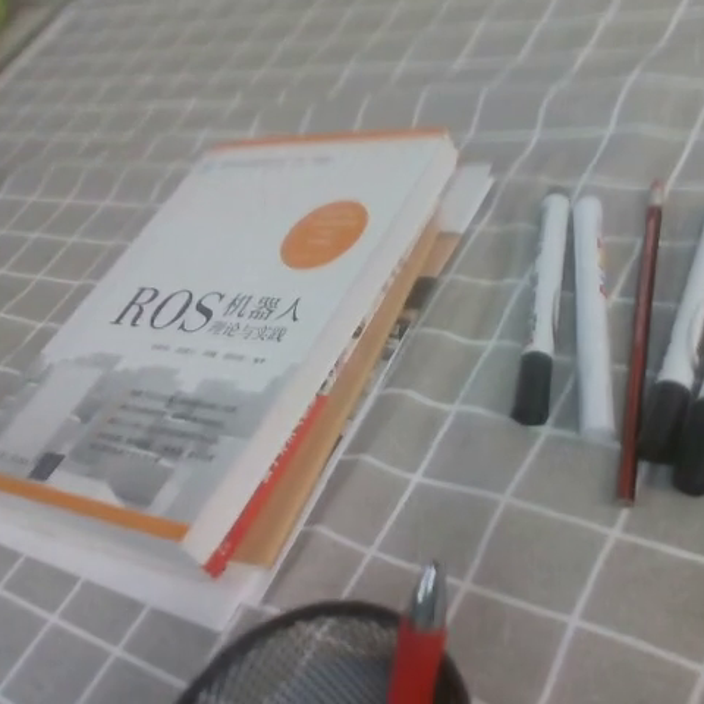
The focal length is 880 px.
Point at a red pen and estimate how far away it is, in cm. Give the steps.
Location: (421, 631)
Opposite edges: (400, 630), (445, 638)
Size in the image = sqrt((445 - 400)^2 + (638 - 630)^2) = 46 px
True size ≈ 1.1 cm
Distance = focal length * true size / size in the image = 880 * 1.1 / 46 = 21.0 cm
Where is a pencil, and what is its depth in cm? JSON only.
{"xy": [656, 194], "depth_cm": 44.6}
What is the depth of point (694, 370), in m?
0.361
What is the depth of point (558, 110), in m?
0.531
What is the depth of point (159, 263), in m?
0.503
